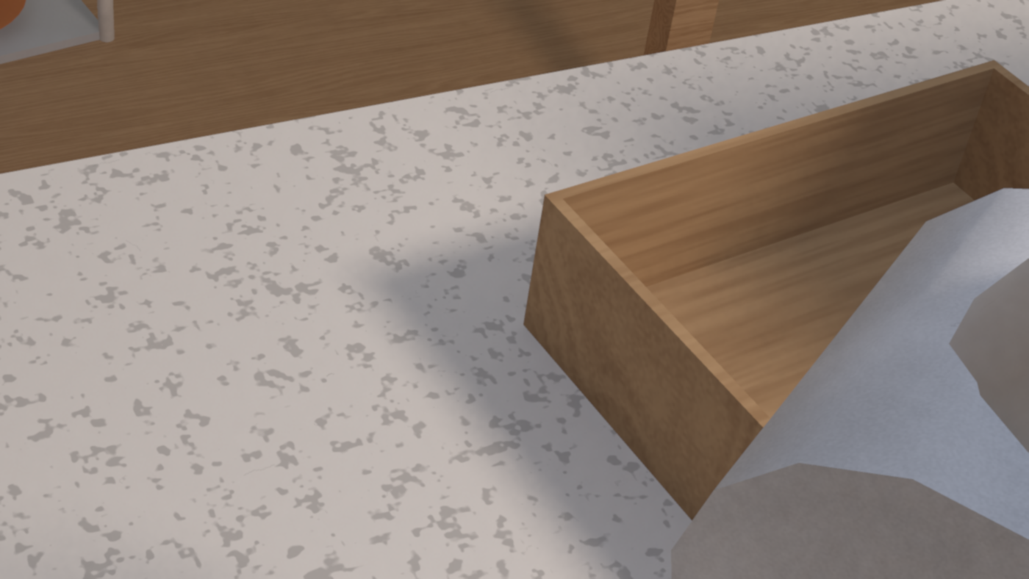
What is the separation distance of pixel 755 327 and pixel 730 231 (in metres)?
0.040

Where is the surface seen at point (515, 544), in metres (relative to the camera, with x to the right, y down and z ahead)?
(0.000, 0.080, 0.552)

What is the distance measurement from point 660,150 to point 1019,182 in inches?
5.56

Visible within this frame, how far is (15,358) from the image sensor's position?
1.925 ft

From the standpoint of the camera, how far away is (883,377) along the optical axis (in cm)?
31.9

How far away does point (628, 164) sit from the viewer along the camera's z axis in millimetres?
708

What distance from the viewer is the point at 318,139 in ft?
2.284

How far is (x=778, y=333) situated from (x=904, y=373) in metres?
0.319

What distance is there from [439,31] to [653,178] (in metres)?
1.867

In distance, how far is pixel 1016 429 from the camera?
301mm

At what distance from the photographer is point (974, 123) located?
700 millimetres

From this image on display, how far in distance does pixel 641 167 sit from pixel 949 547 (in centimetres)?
32.6

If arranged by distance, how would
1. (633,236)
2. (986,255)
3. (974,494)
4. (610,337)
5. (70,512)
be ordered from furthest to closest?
(633,236), (610,337), (70,512), (986,255), (974,494)

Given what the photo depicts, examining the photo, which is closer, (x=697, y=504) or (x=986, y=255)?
(x=986, y=255)

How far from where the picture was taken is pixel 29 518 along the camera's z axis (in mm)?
537

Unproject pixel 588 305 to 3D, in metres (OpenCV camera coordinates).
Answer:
(0.024, 0.005, 0.586)

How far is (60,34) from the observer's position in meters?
2.309

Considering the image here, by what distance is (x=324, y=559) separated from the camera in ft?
1.765

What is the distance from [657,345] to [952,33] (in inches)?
13.02

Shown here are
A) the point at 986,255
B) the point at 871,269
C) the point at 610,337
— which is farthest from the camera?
the point at 871,269

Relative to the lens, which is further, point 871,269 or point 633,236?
point 871,269

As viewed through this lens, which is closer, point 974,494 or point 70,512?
point 974,494

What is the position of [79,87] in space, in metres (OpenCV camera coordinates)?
(-0.554, -0.258, 2.248)
